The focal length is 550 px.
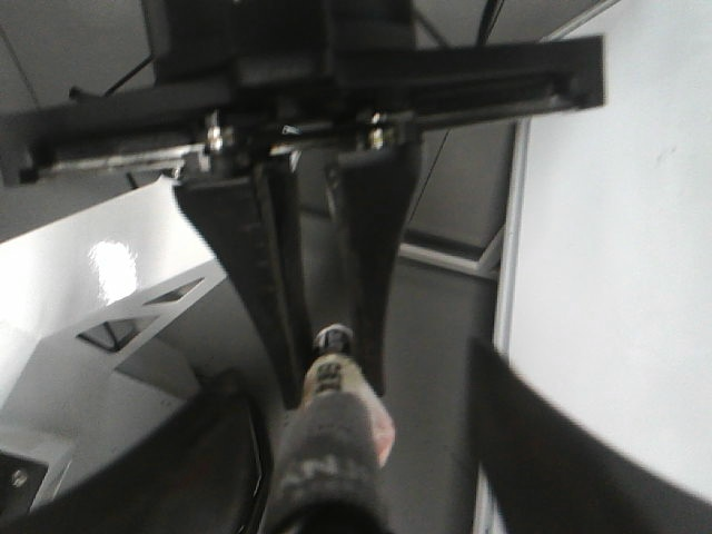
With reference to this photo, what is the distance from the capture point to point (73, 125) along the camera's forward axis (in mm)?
134

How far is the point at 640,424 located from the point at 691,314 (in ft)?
0.279

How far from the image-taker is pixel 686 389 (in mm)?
365

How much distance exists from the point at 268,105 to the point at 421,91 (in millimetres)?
36

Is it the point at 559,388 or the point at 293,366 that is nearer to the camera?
the point at 293,366

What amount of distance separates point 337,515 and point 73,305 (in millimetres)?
454

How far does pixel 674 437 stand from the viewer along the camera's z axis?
356mm

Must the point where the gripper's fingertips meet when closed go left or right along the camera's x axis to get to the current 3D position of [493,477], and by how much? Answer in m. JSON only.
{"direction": "right", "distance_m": 0.022}

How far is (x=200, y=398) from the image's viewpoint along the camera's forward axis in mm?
97

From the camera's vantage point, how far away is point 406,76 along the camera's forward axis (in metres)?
0.122

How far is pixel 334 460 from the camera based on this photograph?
90 millimetres

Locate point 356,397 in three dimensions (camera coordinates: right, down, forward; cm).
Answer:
(0.1, 3.3, 12.6)

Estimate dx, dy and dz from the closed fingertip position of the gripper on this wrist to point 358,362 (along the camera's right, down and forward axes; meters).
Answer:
(-0.001, -0.001, 0.042)

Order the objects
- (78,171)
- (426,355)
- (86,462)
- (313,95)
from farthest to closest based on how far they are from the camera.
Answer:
(426,355) > (86,462) > (78,171) > (313,95)

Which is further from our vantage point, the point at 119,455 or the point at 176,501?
the point at 119,455

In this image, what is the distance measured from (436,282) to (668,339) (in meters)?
0.892

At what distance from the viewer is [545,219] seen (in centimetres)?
55.6

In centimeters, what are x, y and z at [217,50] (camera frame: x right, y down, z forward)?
(-3.0, -4.5, 12.2)

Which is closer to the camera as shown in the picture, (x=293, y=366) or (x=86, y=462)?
(x=293, y=366)

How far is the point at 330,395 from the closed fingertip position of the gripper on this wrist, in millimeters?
10

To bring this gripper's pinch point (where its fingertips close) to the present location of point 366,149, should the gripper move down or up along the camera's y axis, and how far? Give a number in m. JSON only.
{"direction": "up", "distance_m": 0.058}

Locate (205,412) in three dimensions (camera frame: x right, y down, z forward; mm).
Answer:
(-24, 26, 91)

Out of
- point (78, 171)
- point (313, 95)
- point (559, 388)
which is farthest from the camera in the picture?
point (559, 388)

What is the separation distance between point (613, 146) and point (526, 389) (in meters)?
0.504

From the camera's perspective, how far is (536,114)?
0.483 feet

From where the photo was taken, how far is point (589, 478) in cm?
7.0
